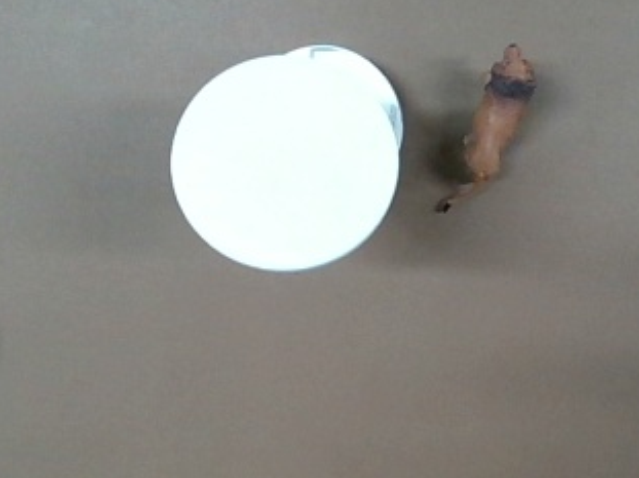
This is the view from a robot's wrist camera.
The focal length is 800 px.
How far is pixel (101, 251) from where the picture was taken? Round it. 66 centimetres
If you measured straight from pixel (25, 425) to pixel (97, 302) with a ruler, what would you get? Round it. 13 centimetres
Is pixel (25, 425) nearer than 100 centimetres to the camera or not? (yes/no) yes
